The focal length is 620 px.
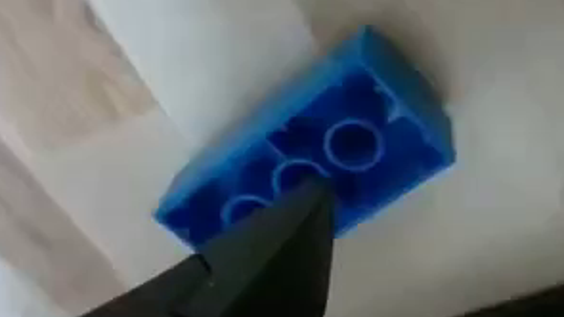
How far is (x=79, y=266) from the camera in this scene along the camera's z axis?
0.648 feet

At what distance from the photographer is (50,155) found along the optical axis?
174 mm

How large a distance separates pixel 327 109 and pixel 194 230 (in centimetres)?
4.5

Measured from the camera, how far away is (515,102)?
0.145 meters

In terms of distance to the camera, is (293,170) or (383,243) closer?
(293,170)

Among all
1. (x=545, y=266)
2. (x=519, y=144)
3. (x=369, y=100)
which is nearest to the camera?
(x=369, y=100)

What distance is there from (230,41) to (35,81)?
0.049 meters

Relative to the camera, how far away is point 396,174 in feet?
0.451

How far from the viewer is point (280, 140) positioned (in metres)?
0.139

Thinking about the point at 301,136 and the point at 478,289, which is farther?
the point at 478,289

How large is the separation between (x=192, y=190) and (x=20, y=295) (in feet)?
0.290

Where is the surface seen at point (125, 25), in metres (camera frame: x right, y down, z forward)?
(-0.035, -0.031, 0.148)

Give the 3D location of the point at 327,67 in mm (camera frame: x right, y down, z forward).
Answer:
(10, -20, 139)

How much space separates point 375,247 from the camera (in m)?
0.179

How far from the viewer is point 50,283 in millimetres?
203

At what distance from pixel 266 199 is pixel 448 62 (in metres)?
0.053

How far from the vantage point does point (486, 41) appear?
13.6cm

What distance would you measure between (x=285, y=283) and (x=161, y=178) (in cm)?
10.0

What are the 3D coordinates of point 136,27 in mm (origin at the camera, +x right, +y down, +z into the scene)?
(-32, -30, 148)

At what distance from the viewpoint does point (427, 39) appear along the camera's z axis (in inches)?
5.45

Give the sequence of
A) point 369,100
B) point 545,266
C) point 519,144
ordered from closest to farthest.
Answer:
point 369,100
point 519,144
point 545,266

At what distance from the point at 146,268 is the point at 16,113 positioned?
0.188 ft

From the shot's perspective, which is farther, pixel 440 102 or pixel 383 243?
pixel 383 243
